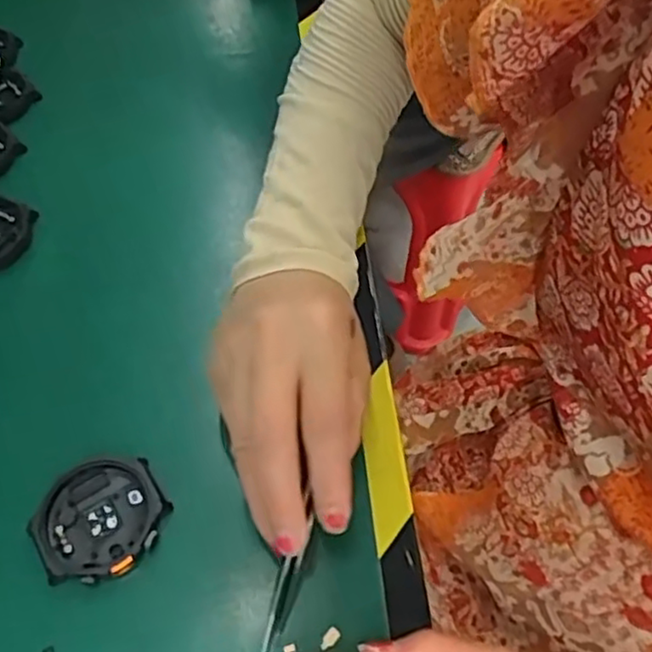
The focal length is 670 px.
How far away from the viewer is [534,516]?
1.300 ft

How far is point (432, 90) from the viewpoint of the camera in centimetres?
29.4

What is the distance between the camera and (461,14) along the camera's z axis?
0.853 ft

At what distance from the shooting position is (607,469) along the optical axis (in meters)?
0.335

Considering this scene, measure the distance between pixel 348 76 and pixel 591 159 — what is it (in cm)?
15.2

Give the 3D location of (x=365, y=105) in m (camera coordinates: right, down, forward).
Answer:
(0.021, -0.118, 0.354)

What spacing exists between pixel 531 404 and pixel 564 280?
160 mm

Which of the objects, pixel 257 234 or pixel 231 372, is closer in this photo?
pixel 231 372

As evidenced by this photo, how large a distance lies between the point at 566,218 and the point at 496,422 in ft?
0.660

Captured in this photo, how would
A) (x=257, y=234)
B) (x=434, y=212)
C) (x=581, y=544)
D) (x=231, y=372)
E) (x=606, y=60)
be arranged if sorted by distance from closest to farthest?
(x=606, y=60)
(x=231, y=372)
(x=257, y=234)
(x=581, y=544)
(x=434, y=212)

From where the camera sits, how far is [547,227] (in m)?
0.294

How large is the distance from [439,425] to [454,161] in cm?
48.2

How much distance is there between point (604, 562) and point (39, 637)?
278 millimetres

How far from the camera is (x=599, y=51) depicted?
0.727ft

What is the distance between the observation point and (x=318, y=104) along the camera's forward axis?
350mm

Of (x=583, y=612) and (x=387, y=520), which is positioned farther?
(x=583, y=612)

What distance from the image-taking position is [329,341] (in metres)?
0.263

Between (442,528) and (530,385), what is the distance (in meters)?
0.108

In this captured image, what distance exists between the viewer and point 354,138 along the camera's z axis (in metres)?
0.353

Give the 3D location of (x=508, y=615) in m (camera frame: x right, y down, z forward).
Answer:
(0.112, 0.176, 0.428)

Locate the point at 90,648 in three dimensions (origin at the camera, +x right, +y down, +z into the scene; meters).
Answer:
(-0.091, 0.124, 0.267)

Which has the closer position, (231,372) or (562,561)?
(231,372)

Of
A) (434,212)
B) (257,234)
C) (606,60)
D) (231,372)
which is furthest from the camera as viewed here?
(434,212)
